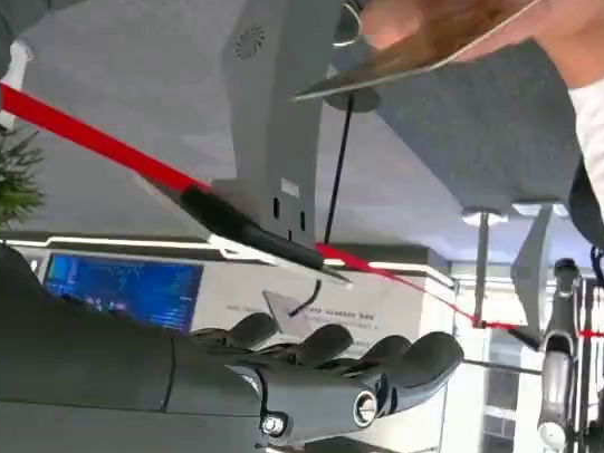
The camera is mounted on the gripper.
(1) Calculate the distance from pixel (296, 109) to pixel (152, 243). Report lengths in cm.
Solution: About 669.7 cm.
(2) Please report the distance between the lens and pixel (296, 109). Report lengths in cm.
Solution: About 113.7 cm.
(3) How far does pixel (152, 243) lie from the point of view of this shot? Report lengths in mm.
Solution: About 7417 mm.
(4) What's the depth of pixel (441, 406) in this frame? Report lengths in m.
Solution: About 5.471 m.
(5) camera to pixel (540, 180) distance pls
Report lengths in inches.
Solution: About 116.2 in.
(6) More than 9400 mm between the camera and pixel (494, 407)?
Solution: Nope.
